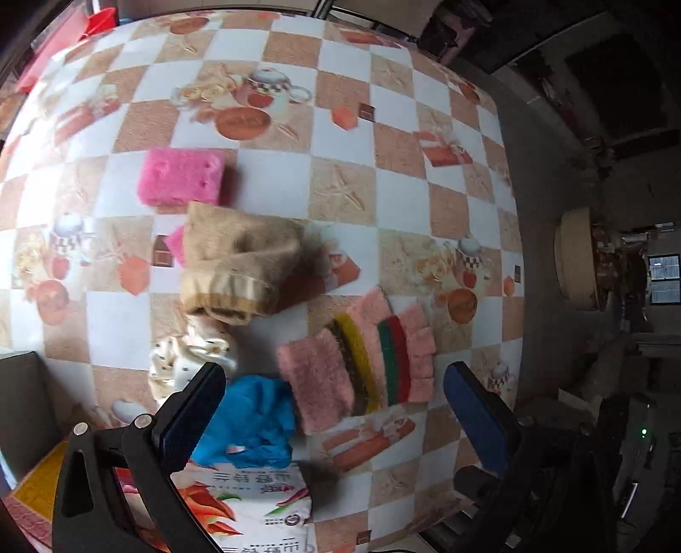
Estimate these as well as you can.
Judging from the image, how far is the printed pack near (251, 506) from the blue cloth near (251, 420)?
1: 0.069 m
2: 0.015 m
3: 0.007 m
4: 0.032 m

1

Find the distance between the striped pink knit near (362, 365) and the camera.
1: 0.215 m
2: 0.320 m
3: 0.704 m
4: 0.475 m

1

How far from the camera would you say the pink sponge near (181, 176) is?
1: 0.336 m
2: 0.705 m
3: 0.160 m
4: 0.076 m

3

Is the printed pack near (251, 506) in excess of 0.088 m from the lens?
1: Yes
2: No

1

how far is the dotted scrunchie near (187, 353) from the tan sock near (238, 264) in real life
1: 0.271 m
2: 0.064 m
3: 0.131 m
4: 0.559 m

2

